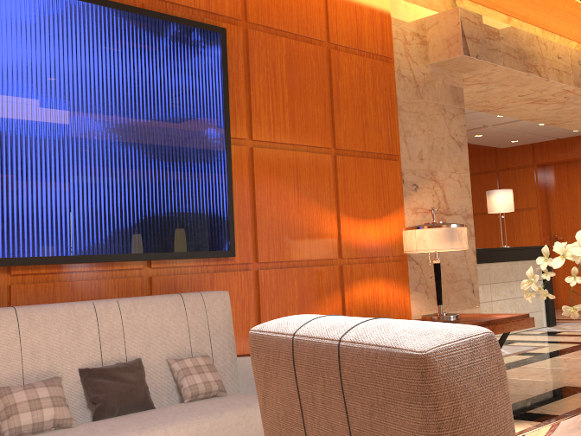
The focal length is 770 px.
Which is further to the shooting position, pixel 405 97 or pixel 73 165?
pixel 405 97

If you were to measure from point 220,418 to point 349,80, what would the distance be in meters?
2.92

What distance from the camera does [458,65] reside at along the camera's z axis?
664 cm

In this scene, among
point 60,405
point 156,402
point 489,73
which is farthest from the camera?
point 489,73

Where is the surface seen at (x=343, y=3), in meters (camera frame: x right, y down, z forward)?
(0.41, -1.64, 5.77)

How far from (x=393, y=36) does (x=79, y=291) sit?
3457mm

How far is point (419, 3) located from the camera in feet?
21.5

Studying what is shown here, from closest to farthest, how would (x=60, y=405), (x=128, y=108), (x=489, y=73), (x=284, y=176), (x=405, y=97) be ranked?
(x=60, y=405) < (x=128, y=108) < (x=284, y=176) < (x=405, y=97) < (x=489, y=73)

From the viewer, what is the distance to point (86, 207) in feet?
13.5

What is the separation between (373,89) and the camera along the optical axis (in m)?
5.93

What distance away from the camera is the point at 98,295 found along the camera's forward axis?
4187mm

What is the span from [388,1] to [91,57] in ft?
9.42

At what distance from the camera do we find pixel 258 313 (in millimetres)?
4967

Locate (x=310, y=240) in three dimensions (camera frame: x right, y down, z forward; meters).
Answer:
(0.14, 0.15, 5.32)

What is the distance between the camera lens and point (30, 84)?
3951mm

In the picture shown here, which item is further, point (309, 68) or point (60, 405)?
point (309, 68)

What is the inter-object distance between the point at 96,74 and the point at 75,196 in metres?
0.68

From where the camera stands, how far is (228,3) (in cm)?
498

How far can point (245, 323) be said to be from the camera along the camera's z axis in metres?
4.86

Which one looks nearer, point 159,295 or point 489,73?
point 159,295

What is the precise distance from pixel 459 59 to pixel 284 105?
200 cm

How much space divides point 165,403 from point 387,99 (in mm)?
3119

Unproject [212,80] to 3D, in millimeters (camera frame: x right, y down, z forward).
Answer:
(-485, -858, 4762)
